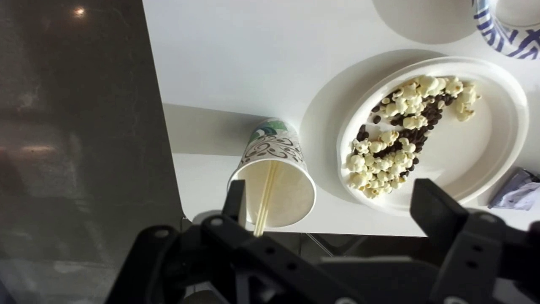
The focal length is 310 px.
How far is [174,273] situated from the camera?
10.7 centimetres

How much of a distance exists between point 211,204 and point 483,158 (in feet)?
1.237

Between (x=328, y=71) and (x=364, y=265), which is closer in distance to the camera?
(x=364, y=265)

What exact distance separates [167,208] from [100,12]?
2.861ft

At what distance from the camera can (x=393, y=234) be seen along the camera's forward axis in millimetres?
481

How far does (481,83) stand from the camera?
343mm

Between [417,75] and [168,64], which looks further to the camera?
[168,64]

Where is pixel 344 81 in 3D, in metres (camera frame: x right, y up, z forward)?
(0.083, 0.084, 0.356)

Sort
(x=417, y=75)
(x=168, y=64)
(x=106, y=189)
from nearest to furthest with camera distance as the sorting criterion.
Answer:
(x=417, y=75), (x=168, y=64), (x=106, y=189)

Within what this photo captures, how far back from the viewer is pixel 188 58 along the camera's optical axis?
0.349 metres

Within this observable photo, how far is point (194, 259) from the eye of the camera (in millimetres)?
113

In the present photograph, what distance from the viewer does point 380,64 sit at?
344mm

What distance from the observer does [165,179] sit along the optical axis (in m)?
1.402

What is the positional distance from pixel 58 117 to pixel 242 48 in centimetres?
123.4

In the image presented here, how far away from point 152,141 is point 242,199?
126.3 cm

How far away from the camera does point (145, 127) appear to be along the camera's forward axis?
1.265m

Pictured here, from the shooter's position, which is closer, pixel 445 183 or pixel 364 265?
pixel 364 265

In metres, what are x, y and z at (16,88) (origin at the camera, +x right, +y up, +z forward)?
(-0.984, 0.254, 1.193)

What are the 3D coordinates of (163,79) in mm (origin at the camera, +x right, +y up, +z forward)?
(-127, 88, 363)

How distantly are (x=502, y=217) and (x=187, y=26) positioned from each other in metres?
0.504

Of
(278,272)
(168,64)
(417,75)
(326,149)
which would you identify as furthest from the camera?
(326,149)

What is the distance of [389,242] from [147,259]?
1.652 m

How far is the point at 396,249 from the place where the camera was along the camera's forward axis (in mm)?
1579
